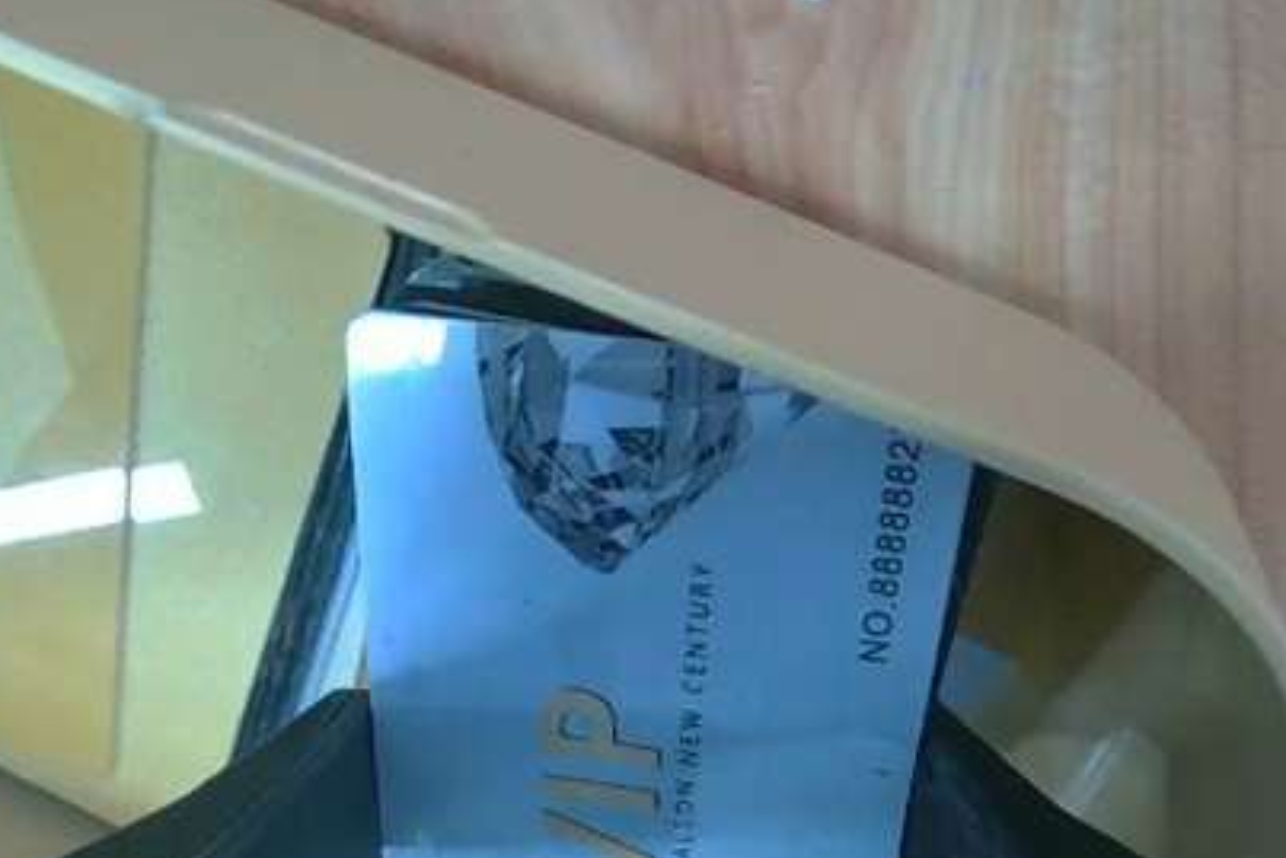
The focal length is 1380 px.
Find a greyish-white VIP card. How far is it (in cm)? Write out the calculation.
Location: (658, 540)
Edge pixels: (368, 644), (918, 741)
Apparent span = sqrt((918 - 368)^2 + (741 - 644)^2) = 558 px
Physical span ≈ 5.3 cm
Depth = focal length * physical span / apparent span = 1380 * 5.3 / 558 = 13.1 cm
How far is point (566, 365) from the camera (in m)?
0.116
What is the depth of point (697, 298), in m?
0.103
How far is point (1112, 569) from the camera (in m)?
0.142
